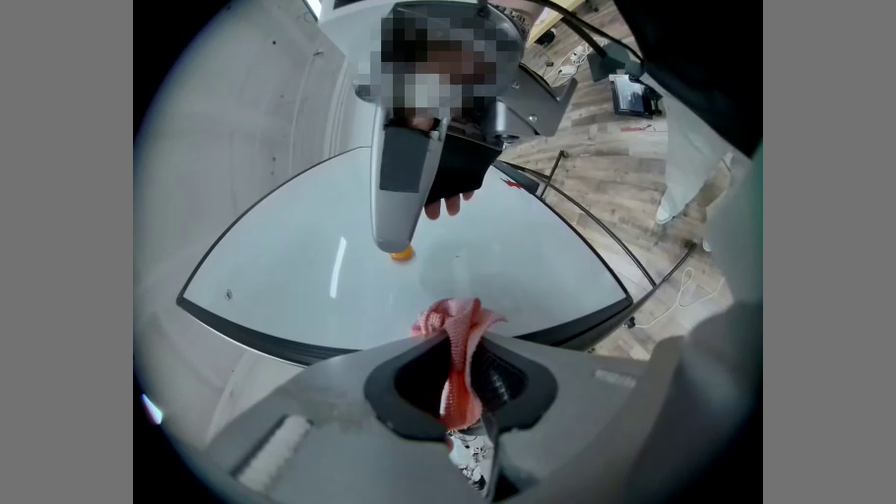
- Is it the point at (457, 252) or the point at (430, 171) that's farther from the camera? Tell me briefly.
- The point at (457, 252) is the more distant one.
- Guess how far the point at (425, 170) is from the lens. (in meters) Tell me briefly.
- About 0.065 meters.
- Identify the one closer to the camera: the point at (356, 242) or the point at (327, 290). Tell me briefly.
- The point at (327, 290), it seems.
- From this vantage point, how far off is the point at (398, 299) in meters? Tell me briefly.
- It's about 0.129 meters away.
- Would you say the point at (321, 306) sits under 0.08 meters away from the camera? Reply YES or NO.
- NO.
